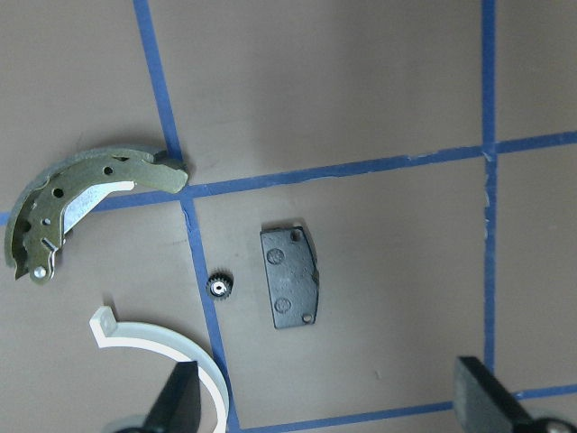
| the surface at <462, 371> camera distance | 13.7 centimeters |
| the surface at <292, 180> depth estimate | 32.7 centimeters |
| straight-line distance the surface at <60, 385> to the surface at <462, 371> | 37.1 centimeters |
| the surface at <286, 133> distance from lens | 31.7 centimeters |
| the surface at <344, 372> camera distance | 37.9 centimeters |
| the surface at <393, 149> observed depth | 32.2 centimeters |
